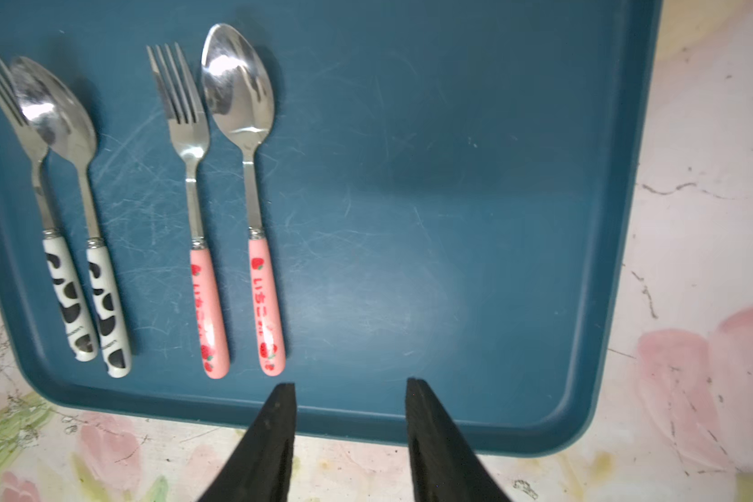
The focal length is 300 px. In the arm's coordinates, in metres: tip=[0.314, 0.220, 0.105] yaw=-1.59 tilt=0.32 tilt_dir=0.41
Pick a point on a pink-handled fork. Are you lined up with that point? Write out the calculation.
Pink-handled fork: pixel (204, 260)
Going straight down, the gripper lands at: (369, 291)
Gap right in the image ~ -0.099 m
Gap up in the image ~ 0.016 m
Image right, in the arm's axes = (cos(yaw), sin(yaw)) = (cos(-1.59), sin(-1.59)) = (-0.019, -1.000)
Image up, in the arm's axes = (-sin(yaw), cos(yaw)) = (1.000, -0.019)
Move = gap right * image right + gap up * image up = -0.099 * (-0.019, -1.000) + 0.016 * (1.000, -0.019) = (0.018, 0.099) m
Goal = tip + move = (0.314, 0.220) + (0.018, 0.099) = (0.332, 0.319) m
Distance to move = sqrt(0.018**2 + 0.099**2) = 0.101 m
Lined up (within 0.02 m)? 0.101 >= 0.02, so no
